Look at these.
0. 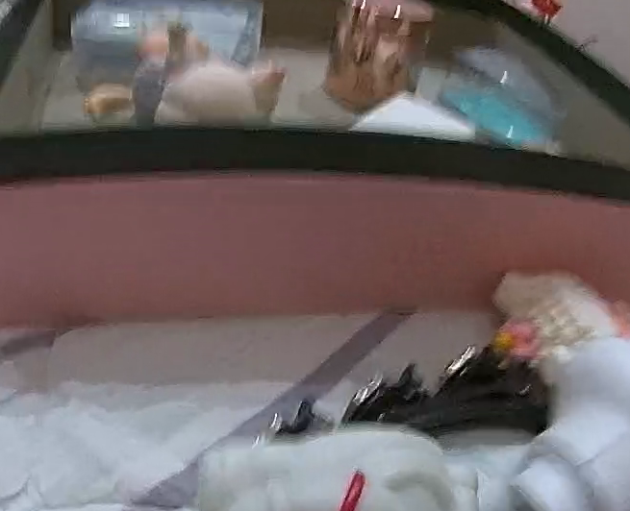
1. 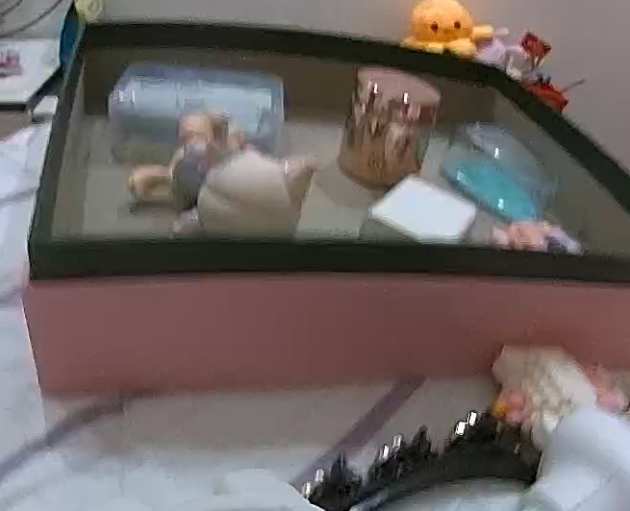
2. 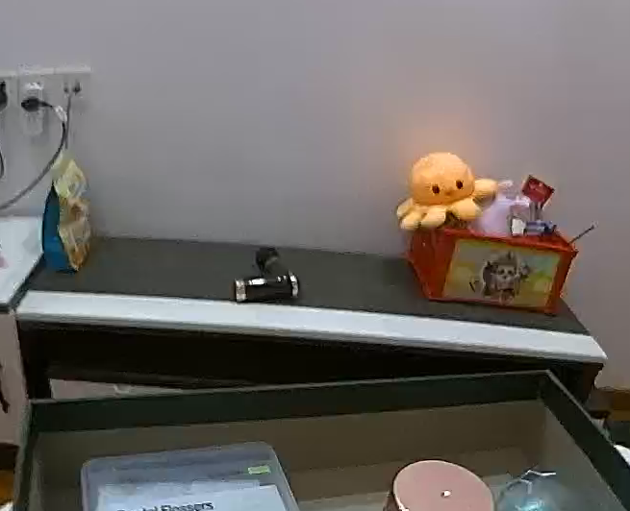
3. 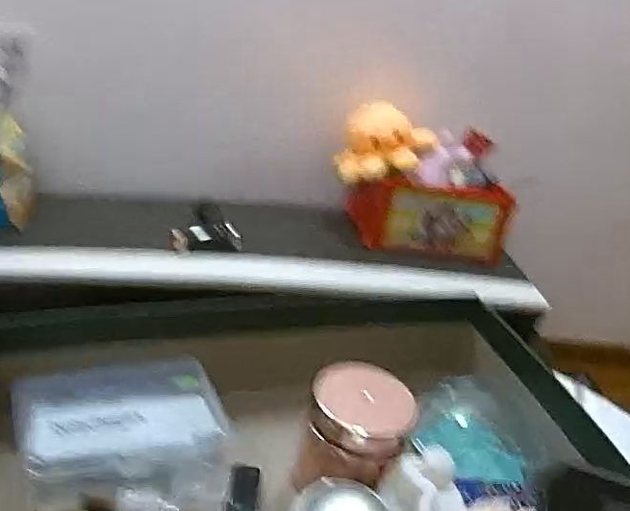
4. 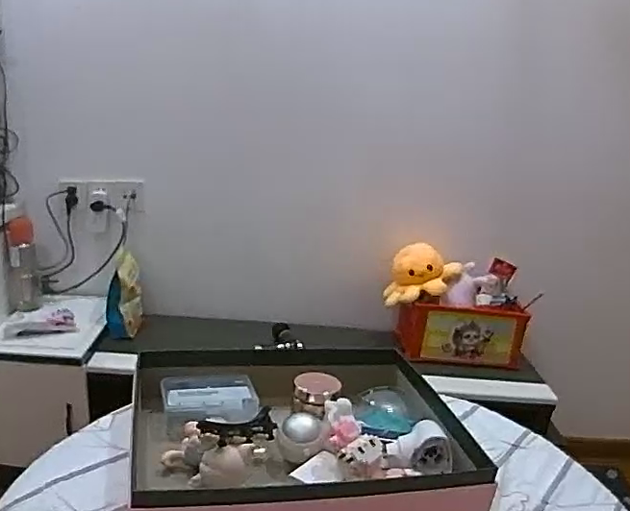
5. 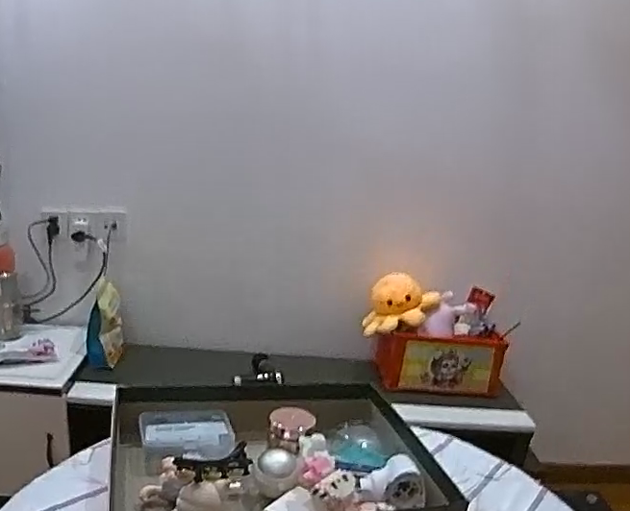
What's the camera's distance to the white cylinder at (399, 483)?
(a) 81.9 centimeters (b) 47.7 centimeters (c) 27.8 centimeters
b

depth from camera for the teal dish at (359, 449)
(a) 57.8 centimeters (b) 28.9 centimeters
a

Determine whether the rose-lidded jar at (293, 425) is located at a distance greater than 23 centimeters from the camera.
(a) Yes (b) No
a

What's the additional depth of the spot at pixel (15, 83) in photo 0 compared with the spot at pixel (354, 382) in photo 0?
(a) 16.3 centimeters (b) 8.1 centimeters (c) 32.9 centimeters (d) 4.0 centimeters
d

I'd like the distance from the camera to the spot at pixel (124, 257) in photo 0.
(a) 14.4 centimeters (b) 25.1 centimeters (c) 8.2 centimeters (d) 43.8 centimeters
a

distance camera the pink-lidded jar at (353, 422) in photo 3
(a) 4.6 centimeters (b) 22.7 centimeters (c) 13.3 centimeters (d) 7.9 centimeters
b

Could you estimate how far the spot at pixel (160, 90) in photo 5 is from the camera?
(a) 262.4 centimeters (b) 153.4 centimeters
b

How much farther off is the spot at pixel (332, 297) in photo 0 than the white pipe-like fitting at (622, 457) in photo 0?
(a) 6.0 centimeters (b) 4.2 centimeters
a

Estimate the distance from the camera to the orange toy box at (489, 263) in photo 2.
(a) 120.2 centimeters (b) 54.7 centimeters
a

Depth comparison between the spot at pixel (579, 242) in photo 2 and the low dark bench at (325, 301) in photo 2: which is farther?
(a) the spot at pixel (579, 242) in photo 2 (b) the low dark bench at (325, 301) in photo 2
a

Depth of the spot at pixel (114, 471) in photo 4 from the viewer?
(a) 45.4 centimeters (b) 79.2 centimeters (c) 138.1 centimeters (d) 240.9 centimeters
a

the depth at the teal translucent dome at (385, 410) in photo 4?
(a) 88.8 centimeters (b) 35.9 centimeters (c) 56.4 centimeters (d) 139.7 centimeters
c

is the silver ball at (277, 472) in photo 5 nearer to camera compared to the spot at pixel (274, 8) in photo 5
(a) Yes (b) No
a

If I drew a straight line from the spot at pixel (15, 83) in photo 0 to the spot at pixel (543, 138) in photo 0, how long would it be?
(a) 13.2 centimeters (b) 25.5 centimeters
b

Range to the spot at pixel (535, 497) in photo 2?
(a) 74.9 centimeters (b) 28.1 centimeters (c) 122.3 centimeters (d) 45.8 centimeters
b

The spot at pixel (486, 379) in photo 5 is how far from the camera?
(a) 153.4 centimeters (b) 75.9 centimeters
a

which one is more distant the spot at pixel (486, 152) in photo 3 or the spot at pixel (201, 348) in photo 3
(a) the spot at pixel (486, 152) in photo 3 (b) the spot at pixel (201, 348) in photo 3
a

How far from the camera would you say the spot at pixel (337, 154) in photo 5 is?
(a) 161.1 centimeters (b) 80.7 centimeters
a

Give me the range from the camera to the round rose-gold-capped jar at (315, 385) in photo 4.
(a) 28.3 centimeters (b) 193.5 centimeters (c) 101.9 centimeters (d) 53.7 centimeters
d

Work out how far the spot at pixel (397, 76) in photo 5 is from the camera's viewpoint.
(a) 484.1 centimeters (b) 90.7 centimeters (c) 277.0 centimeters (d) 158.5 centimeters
d

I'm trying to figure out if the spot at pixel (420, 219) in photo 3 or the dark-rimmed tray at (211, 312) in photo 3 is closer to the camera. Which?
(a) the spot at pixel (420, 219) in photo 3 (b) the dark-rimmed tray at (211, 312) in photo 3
b

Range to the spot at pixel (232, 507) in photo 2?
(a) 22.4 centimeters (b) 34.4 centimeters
a

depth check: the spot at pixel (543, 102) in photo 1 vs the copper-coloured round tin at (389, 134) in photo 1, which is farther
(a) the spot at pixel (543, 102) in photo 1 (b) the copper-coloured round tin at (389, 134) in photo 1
a

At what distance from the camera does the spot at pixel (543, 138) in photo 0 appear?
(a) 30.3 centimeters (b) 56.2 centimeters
a

